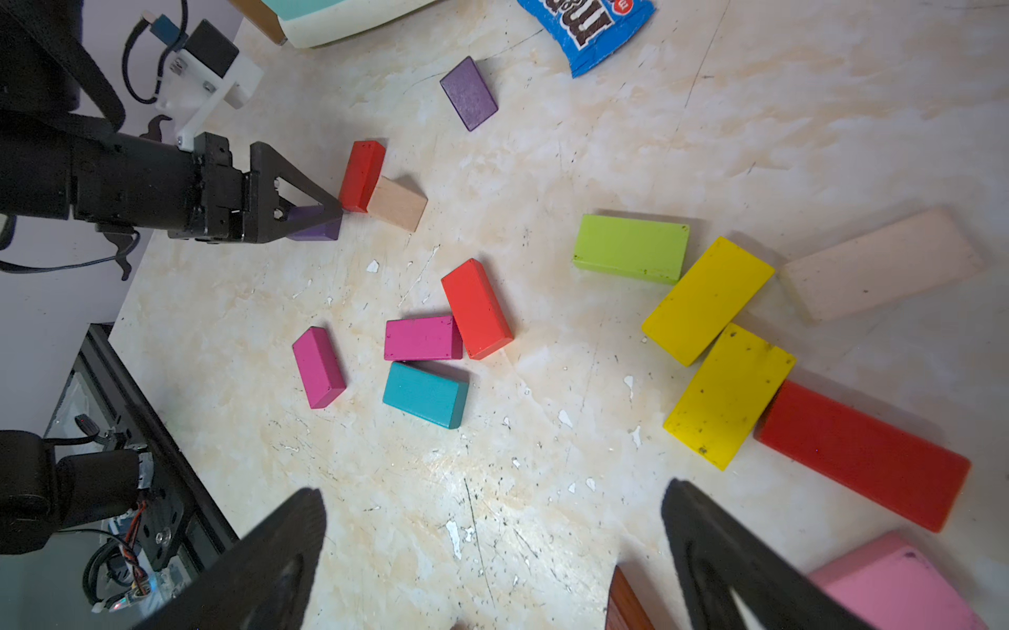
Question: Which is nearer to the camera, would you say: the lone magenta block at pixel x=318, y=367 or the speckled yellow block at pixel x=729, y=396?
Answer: speckled yellow block

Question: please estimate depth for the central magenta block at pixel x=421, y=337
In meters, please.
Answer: 0.258

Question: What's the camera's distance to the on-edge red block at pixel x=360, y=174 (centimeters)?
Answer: 31.8

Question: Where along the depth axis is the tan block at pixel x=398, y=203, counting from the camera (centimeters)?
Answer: 29.0

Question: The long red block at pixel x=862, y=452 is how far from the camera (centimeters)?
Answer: 14.8

